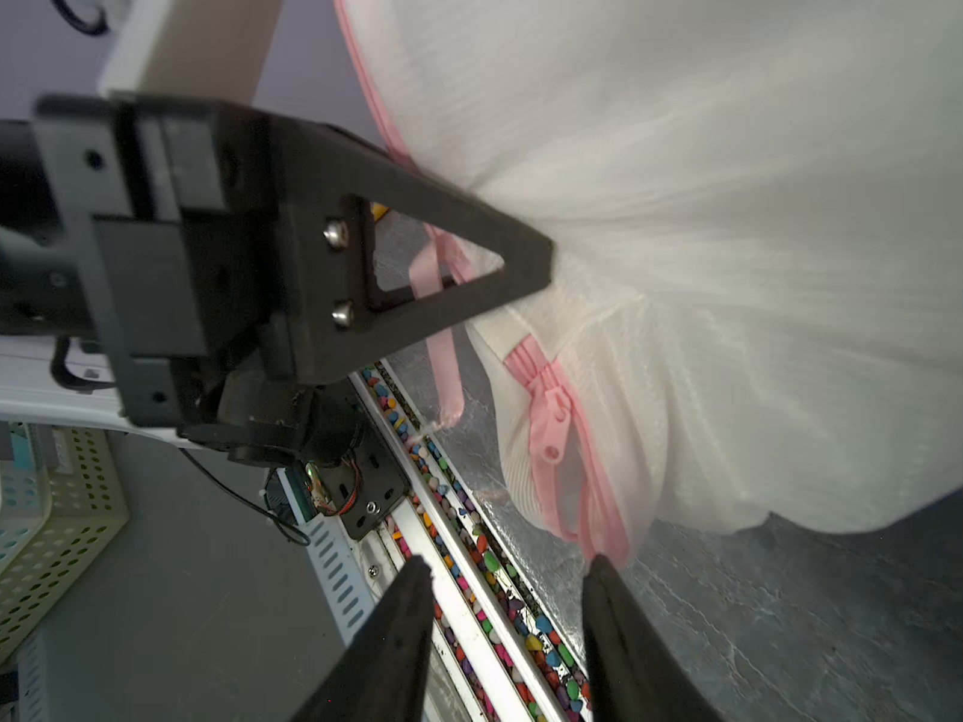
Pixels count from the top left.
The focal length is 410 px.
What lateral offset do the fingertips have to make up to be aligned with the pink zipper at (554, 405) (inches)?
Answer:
Right: 0.6 inches
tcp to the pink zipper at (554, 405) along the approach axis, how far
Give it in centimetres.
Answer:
5.0 centimetres
